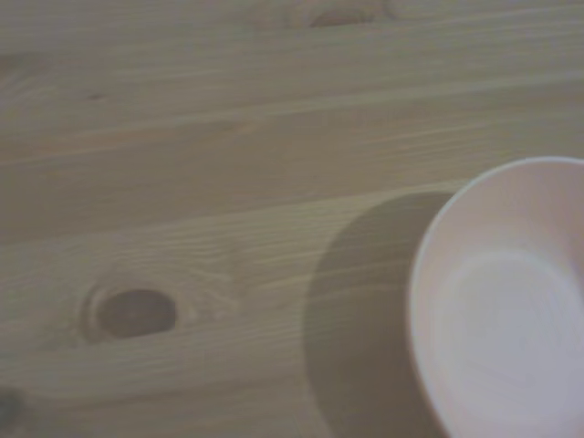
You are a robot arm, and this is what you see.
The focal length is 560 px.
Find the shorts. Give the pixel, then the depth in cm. I don't see any shorts in this image.
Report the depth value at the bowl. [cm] The bowl has a depth from the camera of 24.4 cm.
